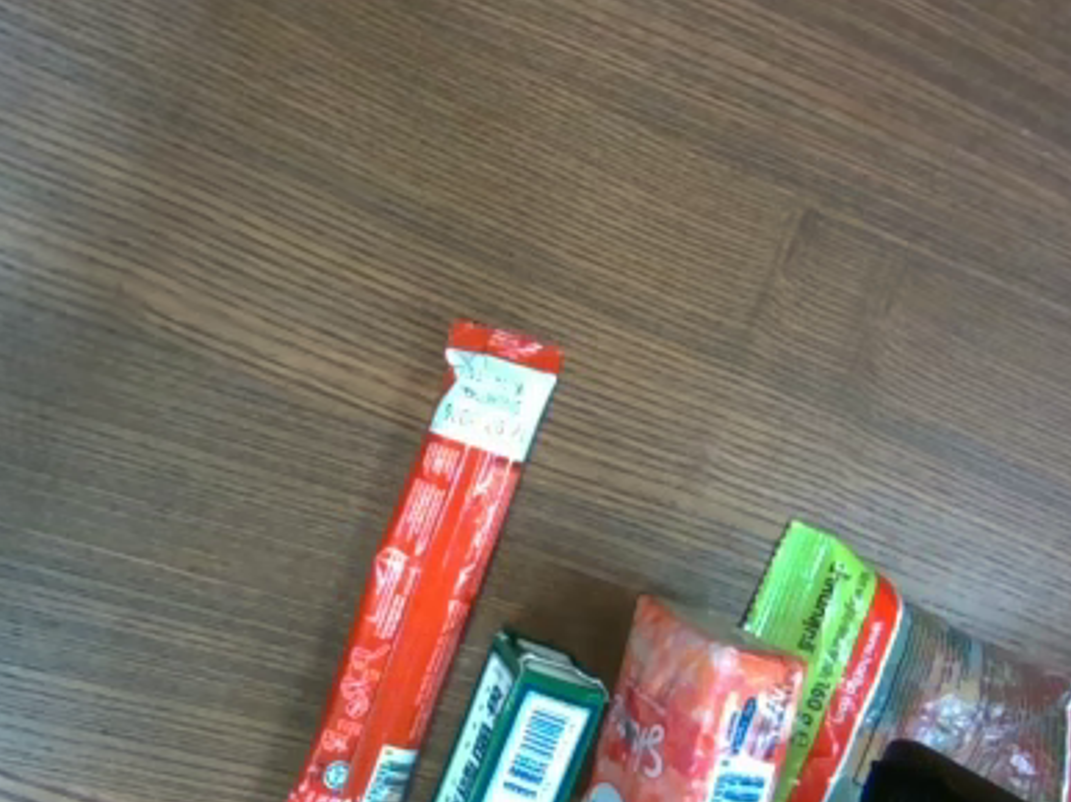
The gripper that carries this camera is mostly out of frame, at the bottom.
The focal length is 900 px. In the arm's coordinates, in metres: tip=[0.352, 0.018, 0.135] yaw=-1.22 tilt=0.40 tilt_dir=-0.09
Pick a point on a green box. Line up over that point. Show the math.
Green box: pixel (527, 734)
Going straight down, the gripper lands at: (321, 547)
Offset right in the picture ≈ 0.048 m
Offset up in the picture ≈ -0.043 m
Picture right, in the arm's axes = (cos(yaw), sin(yaw)) = (cos(-1.22), sin(-1.22)) = (0.344, -0.939)
Picture up, in the arm's axes = (-sin(yaw), cos(yaw)) = (0.939, 0.344)
Move = offset right · picture right + offset up · picture up = 0.048 · (0.344, -0.939) + (-0.043) · (0.939, 0.344) = (-0.024, -0.060) m
Target = tip + move = (0.352, 0.018) + (-0.024, -0.060) = (0.328, -0.042) m
Distance to move = √((-0.024)² + (-0.060)²) = 0.065 m
Lined up already (within 0.02 m)? 0.065 ≥ 0.02, so no
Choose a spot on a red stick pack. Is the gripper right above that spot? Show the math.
Red stick pack: pixel (430, 565)
Going straight down, the gripper lands at: (321, 547)
Offset right in the picture ≈ 0.028 m
Offset up in the picture ≈ -0.004 m
Picture right, in the arm's axes = (cos(yaw), sin(yaw)) = (cos(-1.22), sin(-1.22)) = (0.344, -0.939)
Picture up, in the arm's axes = (-sin(yaw), cos(yaw)) = (0.939, 0.344)
Move = offset right · picture right + offset up · picture up = 0.028 · (0.344, -0.939) + (-0.004) · (0.939, 0.344) = (0.006, -0.028) m
Target = tip + move = (0.352, 0.018) + (0.006, -0.028) = (0.358, -0.010) m
Distance to move = √(0.006² + (-0.028)²) = 0.029 m
Lined up (within 0.02 m)? 0.029 ≥ 0.02, so no
